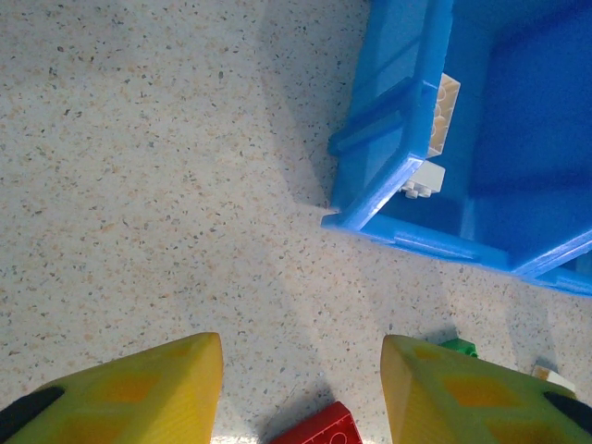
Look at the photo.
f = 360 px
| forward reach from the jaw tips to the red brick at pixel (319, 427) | 9 cm |
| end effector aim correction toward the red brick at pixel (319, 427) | right by 1 cm, down by 17 cm |
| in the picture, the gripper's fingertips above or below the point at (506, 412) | above |
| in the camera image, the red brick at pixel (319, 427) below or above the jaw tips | below |
